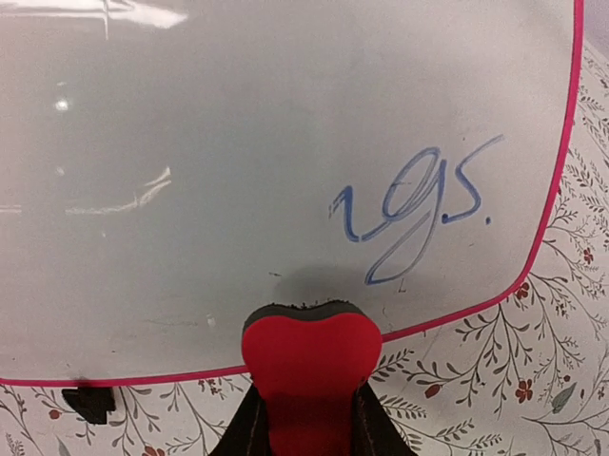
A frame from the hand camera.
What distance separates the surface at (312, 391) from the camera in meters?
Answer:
roughly 0.080 metres
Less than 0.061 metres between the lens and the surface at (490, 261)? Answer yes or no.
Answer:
no
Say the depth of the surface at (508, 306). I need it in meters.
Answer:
roughly 0.186 metres
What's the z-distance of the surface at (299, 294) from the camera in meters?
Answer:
roughly 0.125 metres
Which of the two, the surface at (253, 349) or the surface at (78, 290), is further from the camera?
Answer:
the surface at (78, 290)
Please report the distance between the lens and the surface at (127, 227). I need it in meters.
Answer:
roughly 0.096 metres
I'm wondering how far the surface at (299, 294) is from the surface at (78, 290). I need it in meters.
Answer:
roughly 0.089 metres
